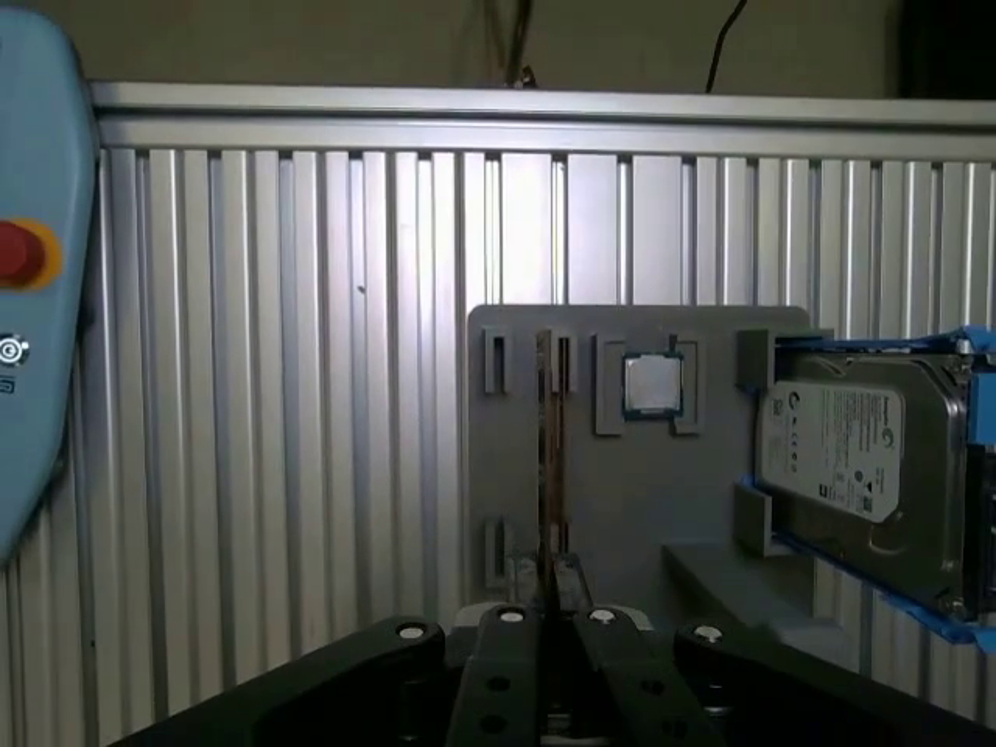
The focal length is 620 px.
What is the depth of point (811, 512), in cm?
30.9
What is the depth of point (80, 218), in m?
0.317
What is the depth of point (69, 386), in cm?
34.5
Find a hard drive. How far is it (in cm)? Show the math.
Position in the image: (876, 475)
Edges: (874, 581), (876, 351)
Size in the image = √((876 - 874)² + (581 - 351)²) = 230 px
Actual size ≈ 10.0 cm
Distance from the camera = focal length × actual size / size in the image = 620 × 10.0 / 230 = 27.0 cm
